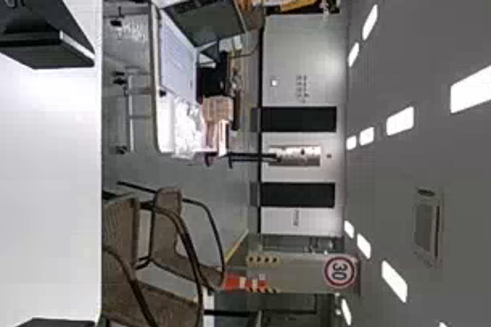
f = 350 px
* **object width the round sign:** 0.4 m
